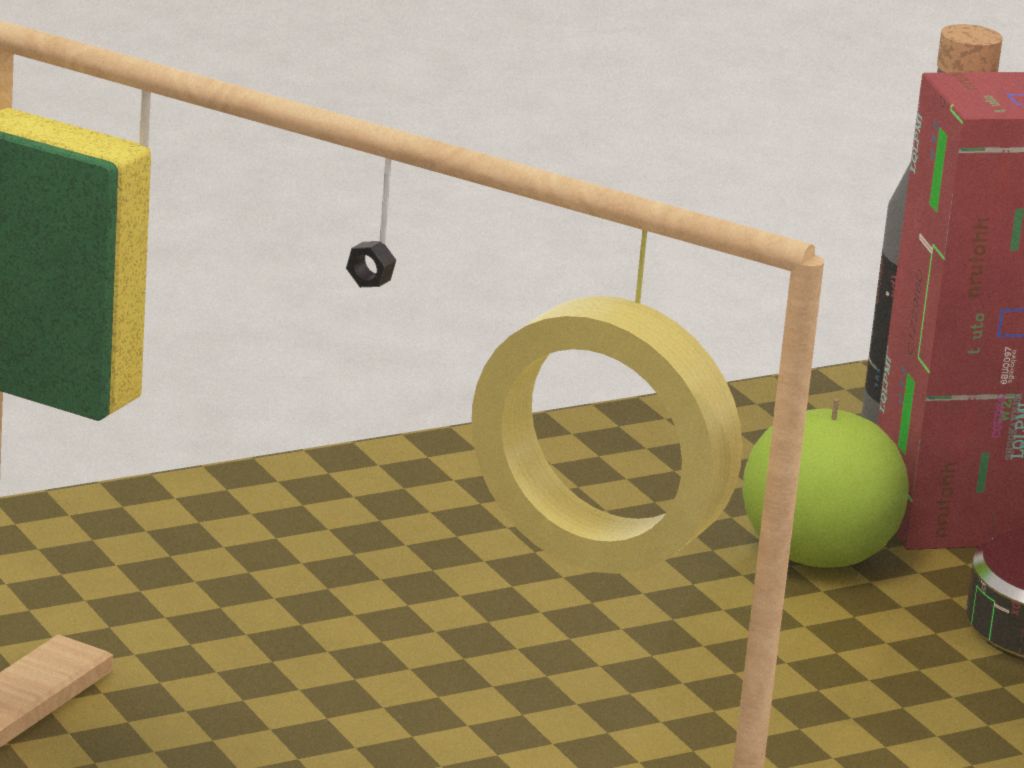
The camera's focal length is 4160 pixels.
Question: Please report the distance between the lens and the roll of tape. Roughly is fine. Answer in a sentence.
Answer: The roll of tape lies at roughly 5 feet from the camera.

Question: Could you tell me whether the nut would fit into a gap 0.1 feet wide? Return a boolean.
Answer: True

